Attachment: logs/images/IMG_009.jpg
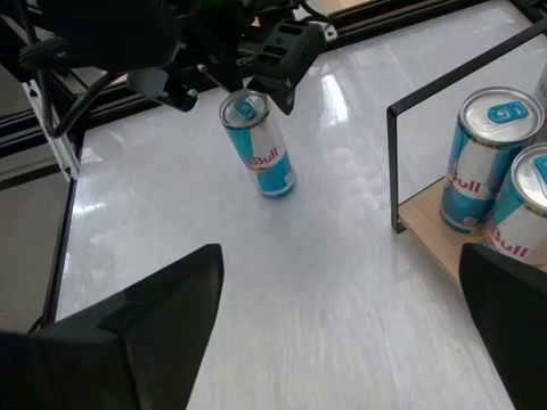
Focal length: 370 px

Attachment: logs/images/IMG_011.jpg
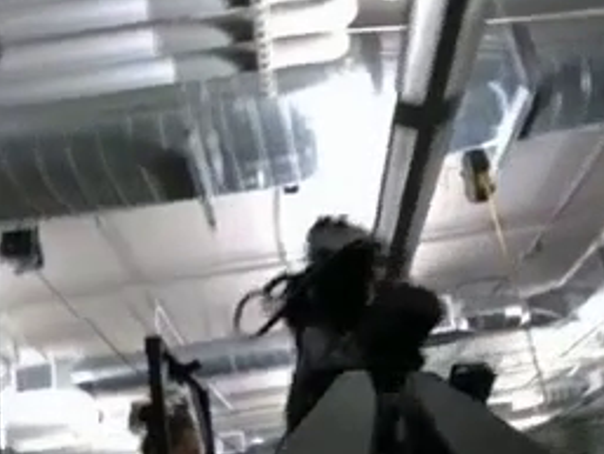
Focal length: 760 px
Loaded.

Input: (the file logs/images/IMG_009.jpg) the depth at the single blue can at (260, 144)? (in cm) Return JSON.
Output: {"result_cm": 37.9}
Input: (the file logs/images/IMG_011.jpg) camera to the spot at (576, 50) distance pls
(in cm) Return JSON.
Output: {"result_cm": 216.3}
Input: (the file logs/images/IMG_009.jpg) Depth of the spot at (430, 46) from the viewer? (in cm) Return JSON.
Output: {"result_cm": 53.8}
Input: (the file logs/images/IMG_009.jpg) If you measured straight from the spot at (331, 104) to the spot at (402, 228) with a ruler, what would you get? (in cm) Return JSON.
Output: {"result_cm": 22.6}
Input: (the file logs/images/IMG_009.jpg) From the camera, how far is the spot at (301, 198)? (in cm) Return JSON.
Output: {"result_cm": 45.6}
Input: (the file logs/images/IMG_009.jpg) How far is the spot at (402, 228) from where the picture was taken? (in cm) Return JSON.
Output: {"result_cm": 39.4}
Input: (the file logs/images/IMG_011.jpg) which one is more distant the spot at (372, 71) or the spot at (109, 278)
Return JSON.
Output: {"result": "spot at (109, 278)"}
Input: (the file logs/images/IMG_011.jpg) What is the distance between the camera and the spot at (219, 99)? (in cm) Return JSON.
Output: {"result_cm": 223.6}
